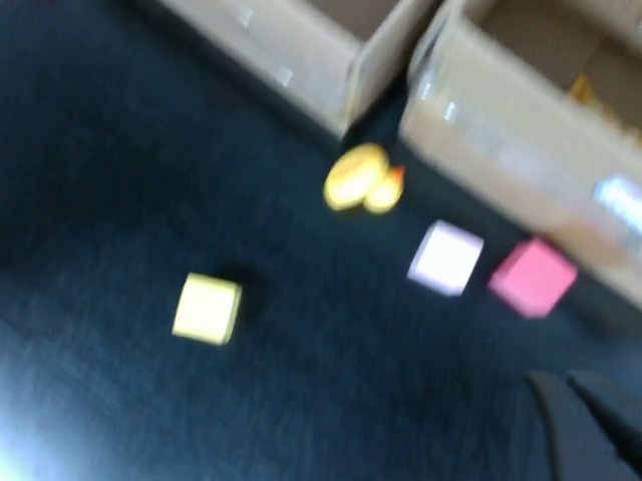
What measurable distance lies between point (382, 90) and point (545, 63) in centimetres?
13.0

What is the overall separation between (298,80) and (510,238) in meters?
0.196

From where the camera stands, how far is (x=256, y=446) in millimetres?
438

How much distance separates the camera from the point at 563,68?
0.474m

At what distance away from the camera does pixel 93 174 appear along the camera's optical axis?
45.5cm

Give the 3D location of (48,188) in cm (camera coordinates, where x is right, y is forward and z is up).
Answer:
(-19.9, 45.2, 4.8)

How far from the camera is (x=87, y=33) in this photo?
1.528 feet

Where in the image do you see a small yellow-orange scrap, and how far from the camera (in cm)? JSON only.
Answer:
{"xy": [582, 89], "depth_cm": 47.2}

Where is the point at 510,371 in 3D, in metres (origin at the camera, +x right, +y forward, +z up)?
(0.140, 0.450, -0.087)

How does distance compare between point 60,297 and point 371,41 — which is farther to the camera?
point 60,297

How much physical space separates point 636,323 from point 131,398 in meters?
0.374

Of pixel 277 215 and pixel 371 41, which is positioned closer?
pixel 371 41

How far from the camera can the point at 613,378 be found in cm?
45.2

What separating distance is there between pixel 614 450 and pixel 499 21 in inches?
17.80

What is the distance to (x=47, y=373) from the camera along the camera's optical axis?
439 millimetres

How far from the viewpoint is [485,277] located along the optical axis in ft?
1.500

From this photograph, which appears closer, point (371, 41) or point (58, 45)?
point (371, 41)

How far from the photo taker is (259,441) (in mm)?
438
